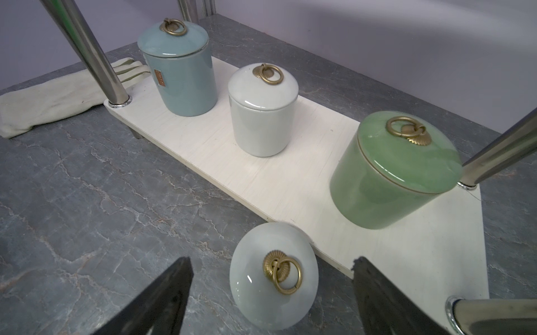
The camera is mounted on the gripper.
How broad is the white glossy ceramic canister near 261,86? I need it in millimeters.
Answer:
67 millimeters
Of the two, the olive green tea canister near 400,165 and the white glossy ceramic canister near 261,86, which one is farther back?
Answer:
the white glossy ceramic canister
